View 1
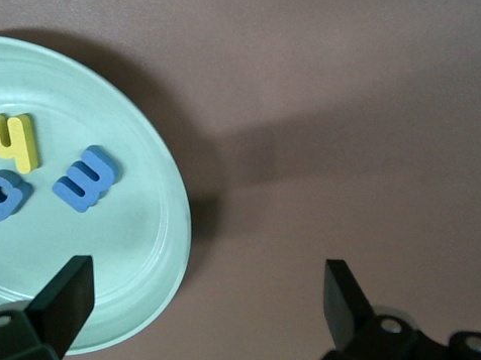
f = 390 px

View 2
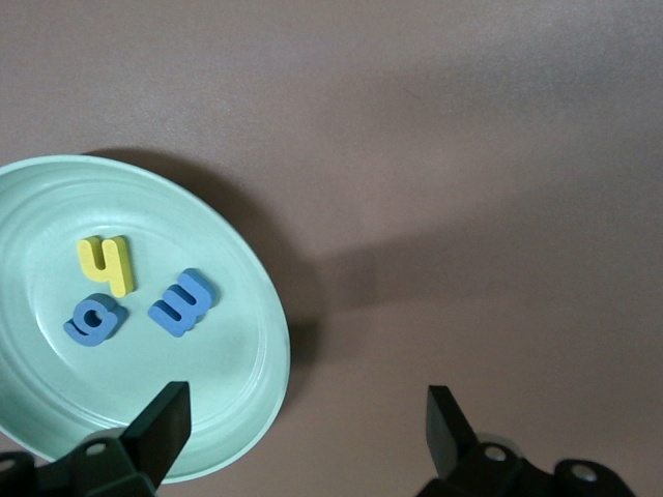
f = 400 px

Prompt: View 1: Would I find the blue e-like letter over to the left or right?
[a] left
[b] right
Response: [a]

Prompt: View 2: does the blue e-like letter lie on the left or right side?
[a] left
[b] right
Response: [a]

